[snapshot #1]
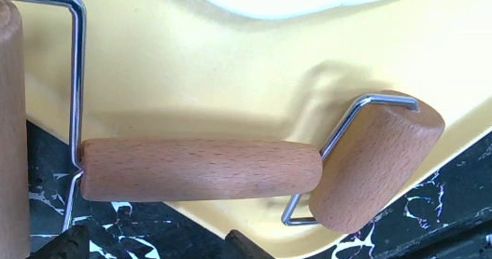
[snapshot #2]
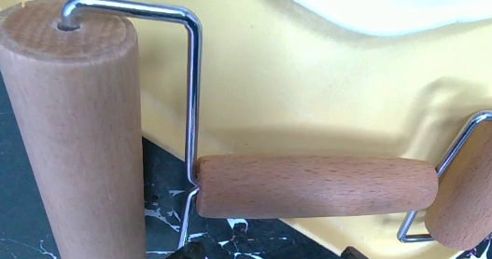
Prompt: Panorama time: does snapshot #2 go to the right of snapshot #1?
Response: no

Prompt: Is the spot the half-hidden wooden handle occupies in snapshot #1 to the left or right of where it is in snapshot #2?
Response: left

